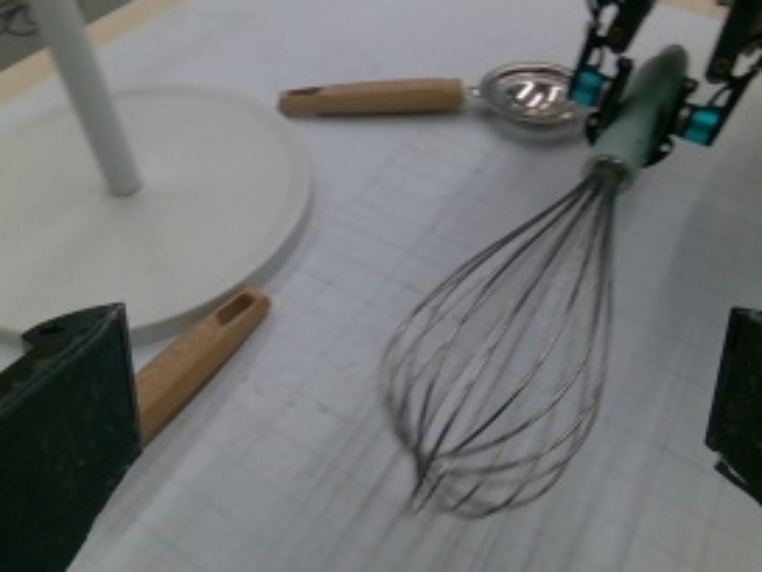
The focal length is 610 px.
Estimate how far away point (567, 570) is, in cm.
21.7
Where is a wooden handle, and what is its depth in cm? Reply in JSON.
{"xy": [194, 357], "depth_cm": 25.8}
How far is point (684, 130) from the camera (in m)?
0.26
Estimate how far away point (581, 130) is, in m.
0.38
